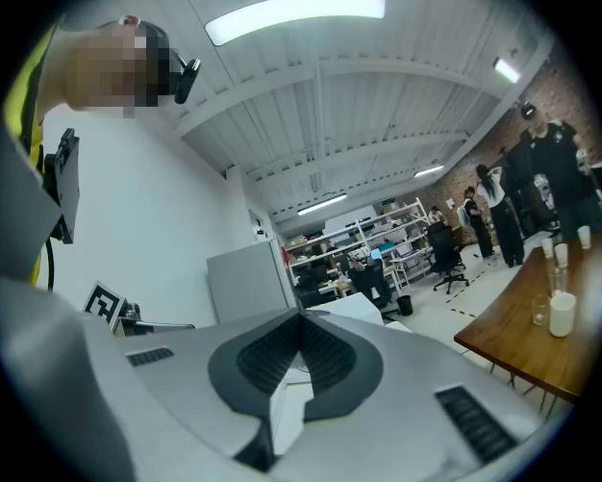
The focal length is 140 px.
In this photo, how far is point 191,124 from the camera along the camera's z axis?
95.8cm

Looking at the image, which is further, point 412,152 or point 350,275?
point 412,152

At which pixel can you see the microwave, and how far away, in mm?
(353, 308), 533 mm

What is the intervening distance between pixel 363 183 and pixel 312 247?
224.1 cm

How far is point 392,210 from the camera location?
3.379 metres

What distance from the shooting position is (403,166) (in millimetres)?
3193

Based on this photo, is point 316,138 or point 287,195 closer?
point 316,138

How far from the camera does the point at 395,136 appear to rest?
2.068 metres

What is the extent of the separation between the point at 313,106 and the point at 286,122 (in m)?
0.383

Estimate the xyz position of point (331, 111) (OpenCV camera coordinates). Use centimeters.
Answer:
(39.0, -165.0, 146.3)

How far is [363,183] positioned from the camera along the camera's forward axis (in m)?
3.632

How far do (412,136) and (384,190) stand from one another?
1.891 m

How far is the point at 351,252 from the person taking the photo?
77.34 inches

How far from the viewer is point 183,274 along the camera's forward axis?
2.685 ft

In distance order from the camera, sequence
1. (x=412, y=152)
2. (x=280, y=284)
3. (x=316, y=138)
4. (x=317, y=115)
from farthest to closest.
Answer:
(x=412, y=152), (x=316, y=138), (x=317, y=115), (x=280, y=284)

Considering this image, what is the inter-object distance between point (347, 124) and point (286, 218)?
2771mm

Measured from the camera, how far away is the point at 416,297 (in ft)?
7.169

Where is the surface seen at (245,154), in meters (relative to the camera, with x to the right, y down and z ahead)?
(-0.778, -1.218, 1.795)
